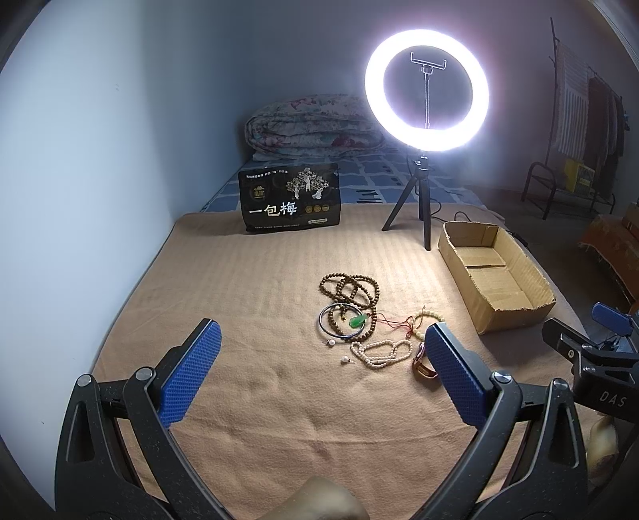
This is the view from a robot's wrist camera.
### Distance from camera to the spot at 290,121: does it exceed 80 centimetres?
yes

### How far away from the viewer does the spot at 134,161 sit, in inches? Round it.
17 inches

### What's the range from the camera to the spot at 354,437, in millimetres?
226 millimetres

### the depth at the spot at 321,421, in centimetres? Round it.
25 centimetres

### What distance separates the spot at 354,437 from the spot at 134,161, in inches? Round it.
26 inches

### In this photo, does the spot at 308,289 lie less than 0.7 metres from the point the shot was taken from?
yes

